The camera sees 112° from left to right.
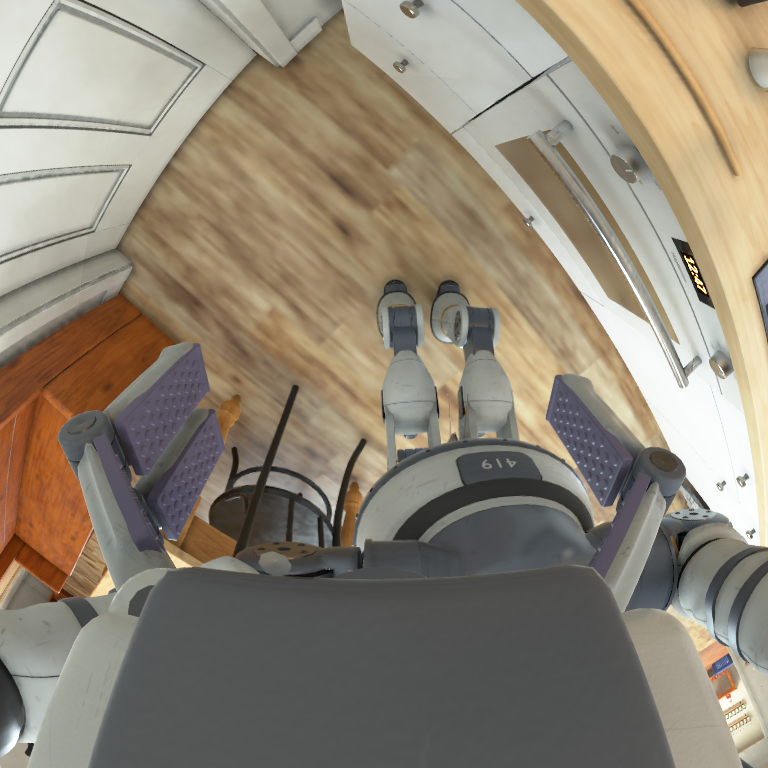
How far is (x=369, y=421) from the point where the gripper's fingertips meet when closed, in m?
1.320

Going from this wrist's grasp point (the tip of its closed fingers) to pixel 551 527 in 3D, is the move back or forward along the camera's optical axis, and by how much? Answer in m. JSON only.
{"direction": "forward", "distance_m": 0.190}

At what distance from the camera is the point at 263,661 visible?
1.6cm

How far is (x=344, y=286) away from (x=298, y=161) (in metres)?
0.418

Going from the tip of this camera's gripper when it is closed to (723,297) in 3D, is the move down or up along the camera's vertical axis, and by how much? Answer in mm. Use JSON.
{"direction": "up", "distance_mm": 97}

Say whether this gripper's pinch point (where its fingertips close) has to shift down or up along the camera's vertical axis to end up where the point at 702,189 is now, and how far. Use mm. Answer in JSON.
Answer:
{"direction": "up", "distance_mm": 184}

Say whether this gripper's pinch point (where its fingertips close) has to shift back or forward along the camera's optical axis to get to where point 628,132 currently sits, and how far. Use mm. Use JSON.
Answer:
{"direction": "forward", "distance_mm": 123}

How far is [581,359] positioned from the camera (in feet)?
4.361

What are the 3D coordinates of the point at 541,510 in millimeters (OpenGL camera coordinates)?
(157, -126, -356)

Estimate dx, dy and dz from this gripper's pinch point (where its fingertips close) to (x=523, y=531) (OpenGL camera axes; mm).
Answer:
(125, -126, -185)

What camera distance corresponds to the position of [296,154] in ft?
3.285

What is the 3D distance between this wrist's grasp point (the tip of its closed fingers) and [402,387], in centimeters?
58.3

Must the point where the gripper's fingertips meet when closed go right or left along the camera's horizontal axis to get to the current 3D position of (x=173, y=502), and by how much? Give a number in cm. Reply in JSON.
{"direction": "left", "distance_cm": 6.1}

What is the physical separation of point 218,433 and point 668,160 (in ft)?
1.270

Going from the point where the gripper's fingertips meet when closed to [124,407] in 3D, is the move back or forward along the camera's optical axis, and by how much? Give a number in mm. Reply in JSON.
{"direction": "back", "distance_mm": 46}

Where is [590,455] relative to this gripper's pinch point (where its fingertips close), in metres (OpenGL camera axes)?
(0.062, -0.016, 0.029)

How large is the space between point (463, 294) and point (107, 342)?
1.141m

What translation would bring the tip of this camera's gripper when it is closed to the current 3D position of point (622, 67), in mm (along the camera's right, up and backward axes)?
(195, 262, -71)

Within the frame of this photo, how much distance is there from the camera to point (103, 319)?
3.418 feet

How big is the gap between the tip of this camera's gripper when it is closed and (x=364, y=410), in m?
1.294
